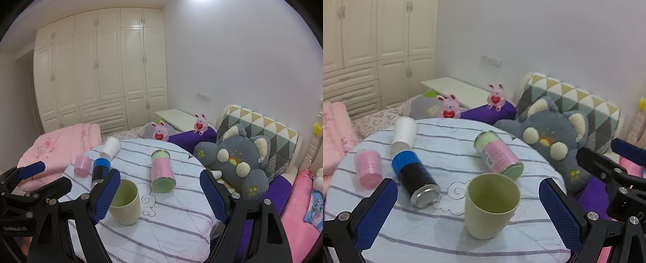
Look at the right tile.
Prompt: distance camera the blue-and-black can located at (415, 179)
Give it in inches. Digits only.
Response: 10.9

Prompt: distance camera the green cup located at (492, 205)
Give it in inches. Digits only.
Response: 11.1

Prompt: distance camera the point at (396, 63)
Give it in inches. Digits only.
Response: 67.3

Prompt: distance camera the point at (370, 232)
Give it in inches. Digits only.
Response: 2.5

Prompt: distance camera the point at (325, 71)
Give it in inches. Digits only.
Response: 42.8

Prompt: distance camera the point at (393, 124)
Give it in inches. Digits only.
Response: 49.8

